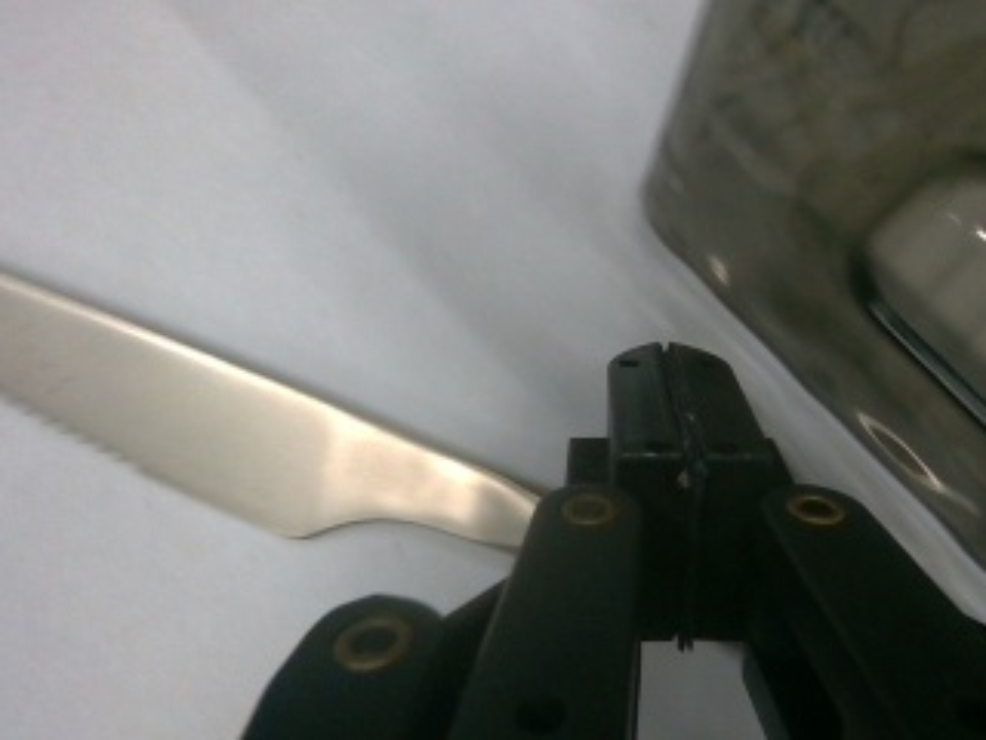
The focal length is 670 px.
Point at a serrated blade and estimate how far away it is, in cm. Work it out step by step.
Location: (306, 470)
Edge pixels: (192, 493), (244, 371)
Span in pixels = sqrt((244 - 192)^2 + (493 - 371)^2) = 133 px
Physical span ≈ 2.0 cm
Distance from the camera = focal length * physical span / span in pixels = 670 * 2.0 / 133 = 10.1 cm
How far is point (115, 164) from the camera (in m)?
0.113
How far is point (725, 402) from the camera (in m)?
0.086
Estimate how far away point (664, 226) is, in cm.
11.6
